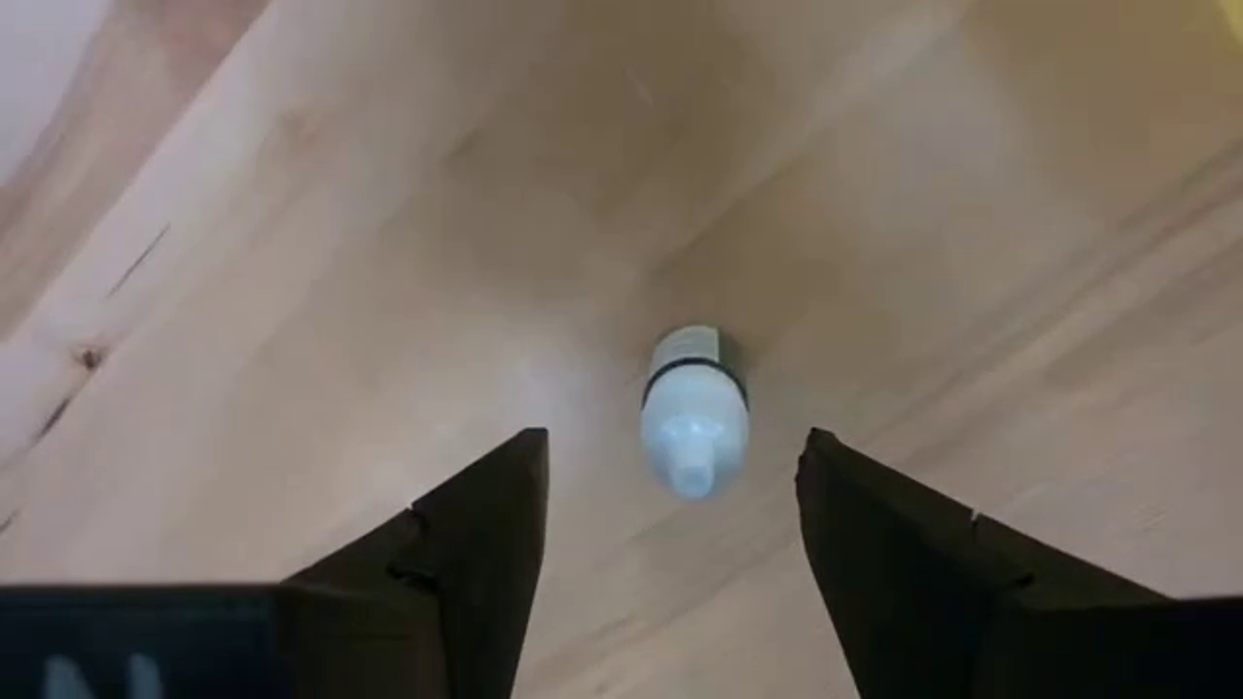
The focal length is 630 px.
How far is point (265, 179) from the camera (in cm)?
13.2
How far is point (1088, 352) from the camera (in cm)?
12.2
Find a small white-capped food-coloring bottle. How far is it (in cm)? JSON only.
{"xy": [692, 408], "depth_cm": 9.6}
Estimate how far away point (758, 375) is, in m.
0.13
